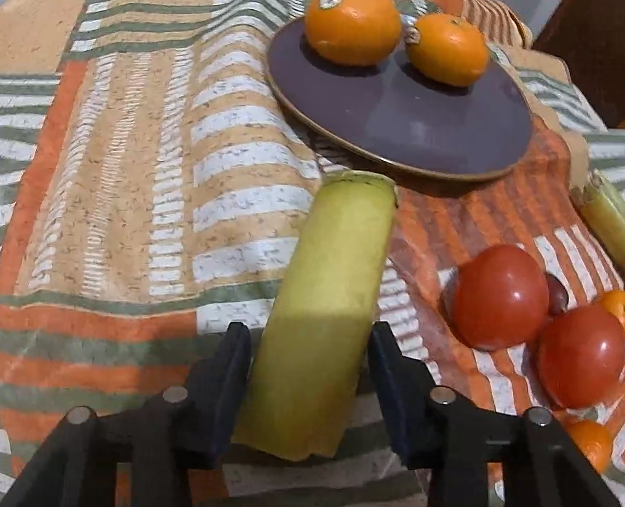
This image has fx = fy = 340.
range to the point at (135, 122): 17.8 cm
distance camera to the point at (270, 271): 13.8 cm
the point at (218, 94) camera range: 16.2 cm
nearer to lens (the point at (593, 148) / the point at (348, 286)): The point at (348, 286)
